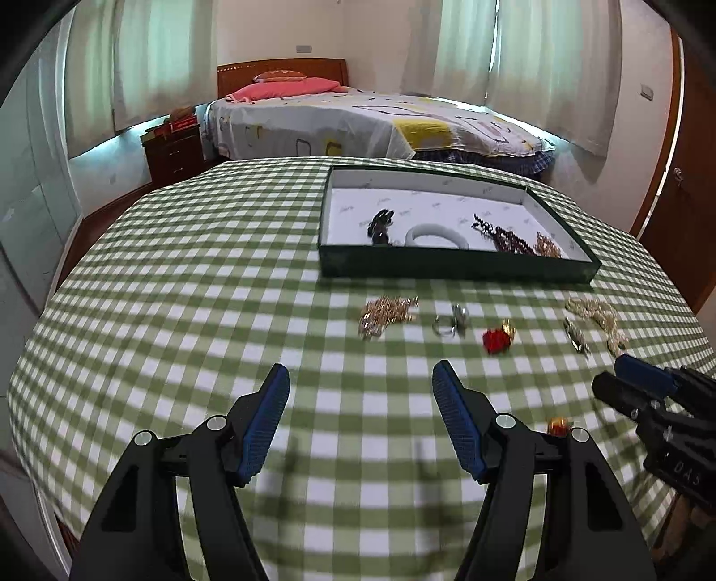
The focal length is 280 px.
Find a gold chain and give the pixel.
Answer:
[386,313]

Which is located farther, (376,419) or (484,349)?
(484,349)

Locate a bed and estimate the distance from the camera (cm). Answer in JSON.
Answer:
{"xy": [358, 120], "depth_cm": 61.7}

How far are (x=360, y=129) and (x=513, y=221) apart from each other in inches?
19.20

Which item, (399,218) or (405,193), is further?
(405,193)

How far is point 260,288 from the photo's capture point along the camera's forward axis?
0.744ft

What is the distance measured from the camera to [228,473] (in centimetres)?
5.7

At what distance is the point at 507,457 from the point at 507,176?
2.256ft

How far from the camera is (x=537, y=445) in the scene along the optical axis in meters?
0.064

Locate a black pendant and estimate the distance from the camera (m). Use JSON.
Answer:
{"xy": [381, 225], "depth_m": 0.278}

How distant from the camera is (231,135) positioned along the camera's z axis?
1.295m

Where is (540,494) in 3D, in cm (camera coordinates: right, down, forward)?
(11.1, 12.1, 11.0)

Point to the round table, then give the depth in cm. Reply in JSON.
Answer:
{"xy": [178, 277], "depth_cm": 23.1}

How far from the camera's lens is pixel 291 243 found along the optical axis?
276mm

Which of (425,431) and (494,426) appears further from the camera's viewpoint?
(425,431)

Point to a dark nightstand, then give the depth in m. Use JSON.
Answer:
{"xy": [172, 149], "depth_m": 1.406}

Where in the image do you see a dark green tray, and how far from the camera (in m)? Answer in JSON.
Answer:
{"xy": [456, 264], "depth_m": 0.232}

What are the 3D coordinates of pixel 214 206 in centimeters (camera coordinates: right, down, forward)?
(-21.5, -13.5, 34.2)

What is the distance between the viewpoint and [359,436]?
145mm

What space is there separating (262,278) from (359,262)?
0.089 m

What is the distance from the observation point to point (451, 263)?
0.232 metres

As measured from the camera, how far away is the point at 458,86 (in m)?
1.415

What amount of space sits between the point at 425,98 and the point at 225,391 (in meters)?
2.184
